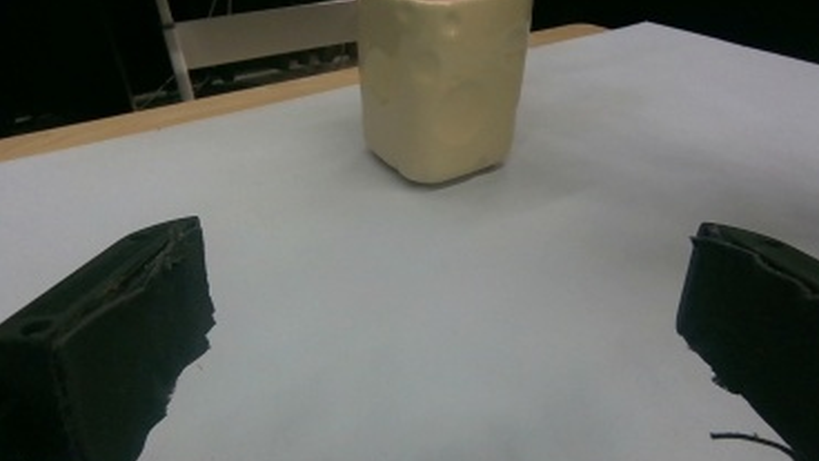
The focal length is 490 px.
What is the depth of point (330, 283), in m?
0.238
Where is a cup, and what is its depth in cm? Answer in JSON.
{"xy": [441, 47], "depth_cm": 24.9}
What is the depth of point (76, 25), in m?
1.385
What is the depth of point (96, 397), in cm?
6.1
